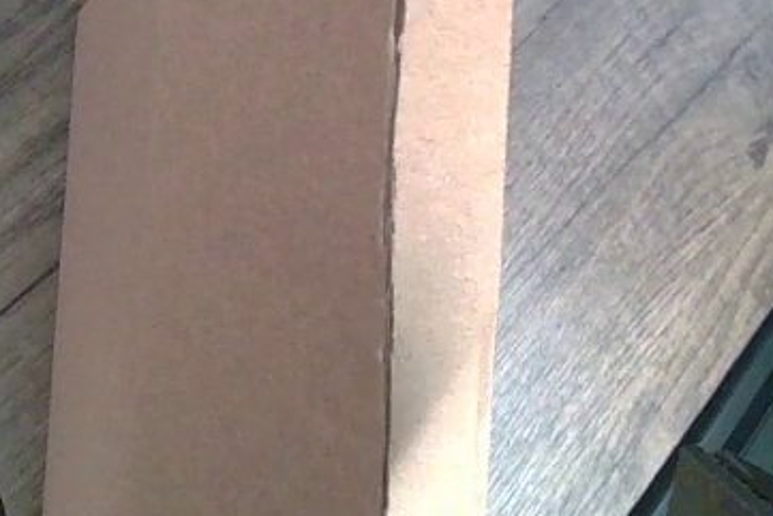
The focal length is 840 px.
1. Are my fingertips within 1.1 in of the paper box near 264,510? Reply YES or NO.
YES
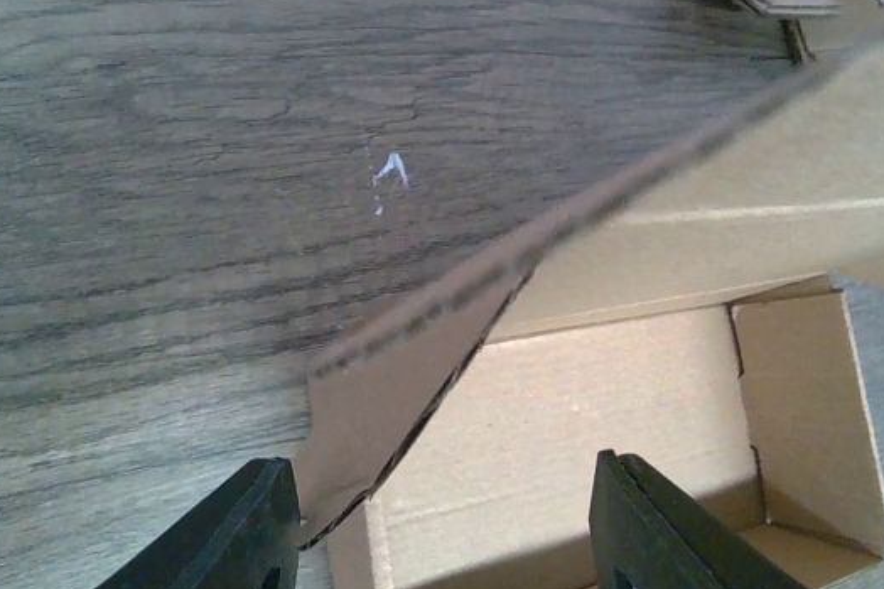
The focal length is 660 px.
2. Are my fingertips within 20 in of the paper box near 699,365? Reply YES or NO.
YES
